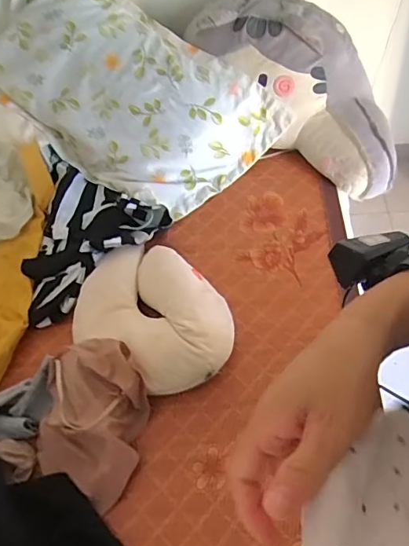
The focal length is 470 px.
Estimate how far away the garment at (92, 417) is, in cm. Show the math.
Endpoints: (120, 341), (84, 493)
Actual size ≈ 24.9 cm
Size in pixels = sqrt((120 - 84)^2 + (493 - 341)^2) = 156 px
Depth = focal length * actual size / size in pixels = 470 * 24.9 / 156 = 75.0 cm
